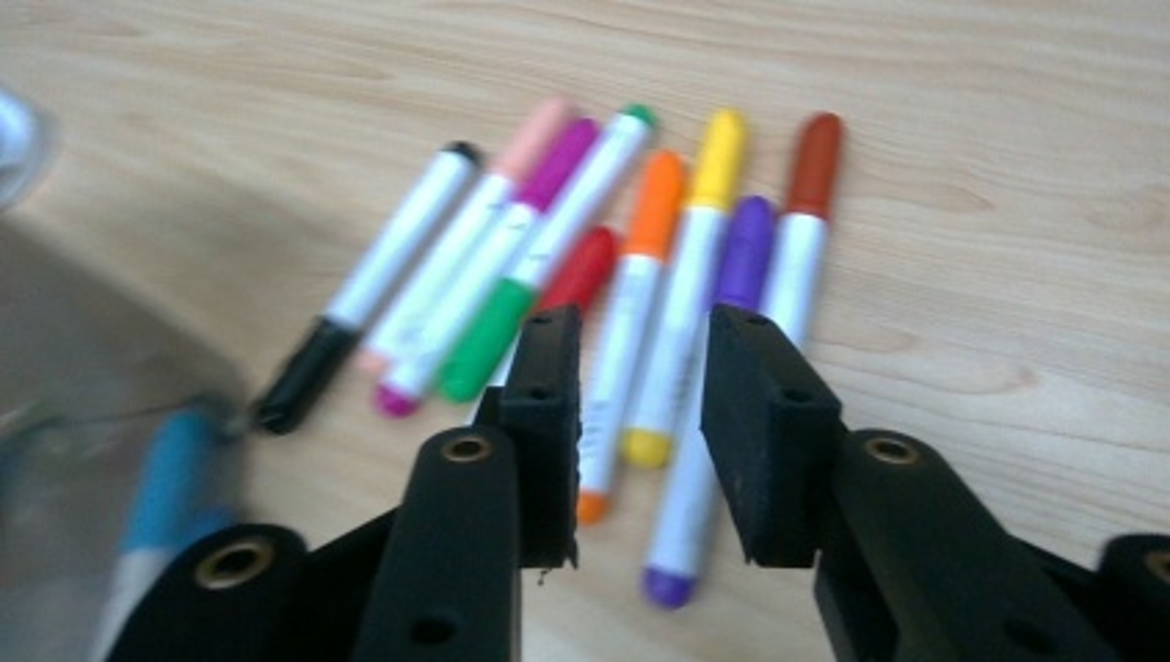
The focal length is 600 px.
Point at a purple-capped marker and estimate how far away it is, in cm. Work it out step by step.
Position in the image: (404, 384)
Edges: (385, 413), (582, 120)
Span in pixels = √((582 − 385)² + (413 − 120)²) = 353 px
Actual span ≈ 13.2 cm
Distance from the camera = focal length × actual span ÷ span in pixels = 600 × 13.2 ÷ 353 = 22.4 cm
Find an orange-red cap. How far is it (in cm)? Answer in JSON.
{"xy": [818, 153], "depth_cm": 20.6}
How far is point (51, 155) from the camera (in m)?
0.315
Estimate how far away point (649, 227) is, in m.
0.208
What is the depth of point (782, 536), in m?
0.080
